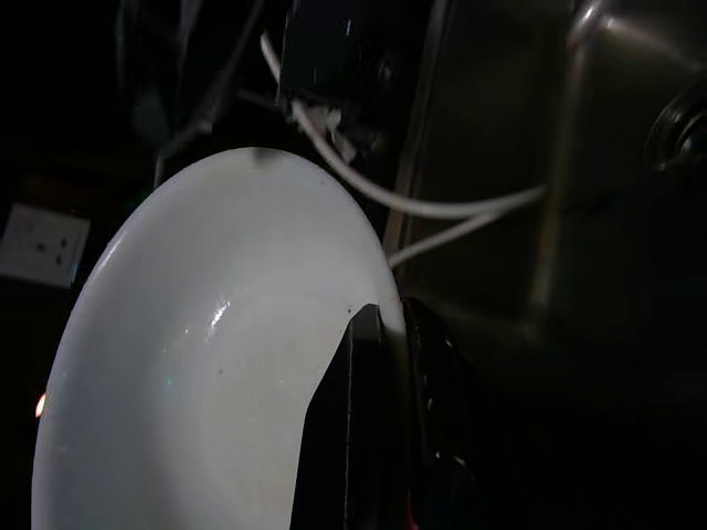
Distance of the plate located at (210, 374) from the lens? No need to be exact.

Looks like 0.17 m.

If you measured from the camera, would point (324, 313) or point (104, 486) be closer?

It looks like point (324, 313) is nearer.

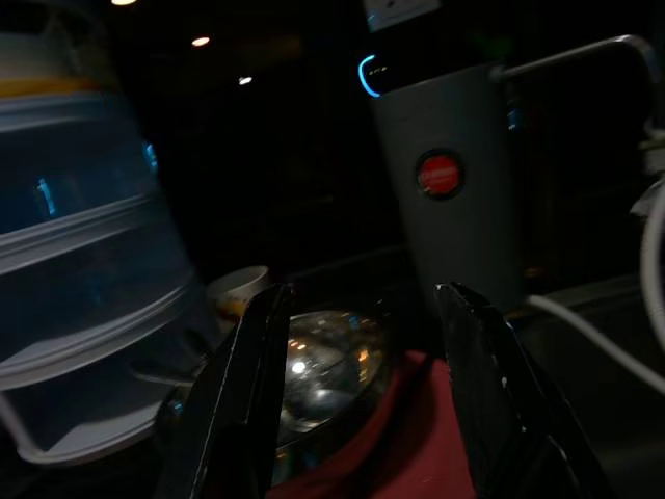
Distance of point (440, 117) from the lens? No need to be exact.

Looks like 0.35 m.

If you measured from the camera, would point (511, 332) or point (36, 345) be closer?

It looks like point (511, 332) is nearer.

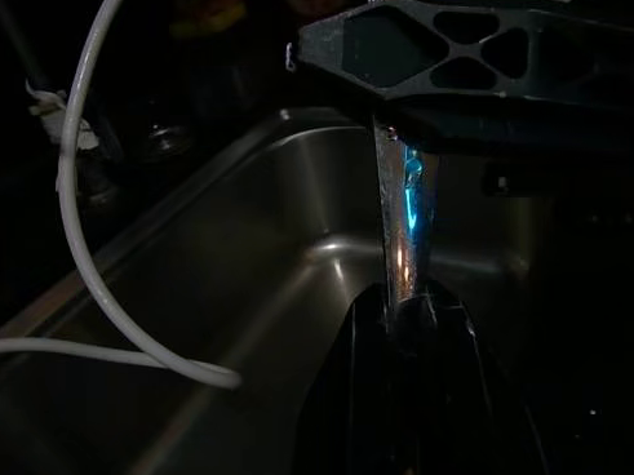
Distance of the metal utensil located at (400, 225) from the lens? No need to be exact.

Looks like 0.09 m.

If you measured from the camera, would point (140, 155) or point (496, 5) be closer?

It looks like point (496, 5) is nearer.

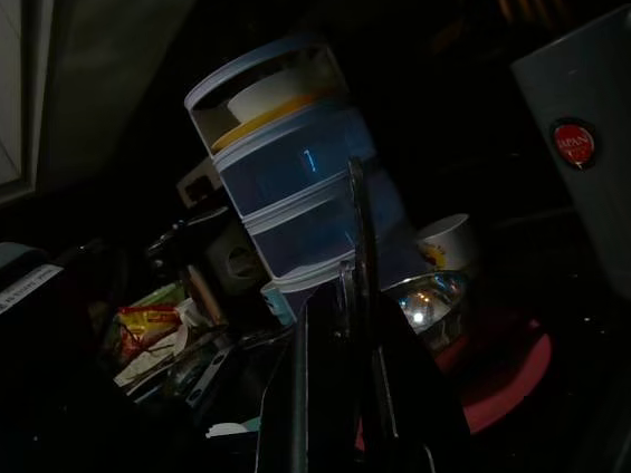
Distance of point (28, 87) from the lens? No need to be exact.

Looks like 0.75 m.

If you measured from the camera, would point (46, 162) or point (212, 264) be closer?

It looks like point (212, 264) is nearer.

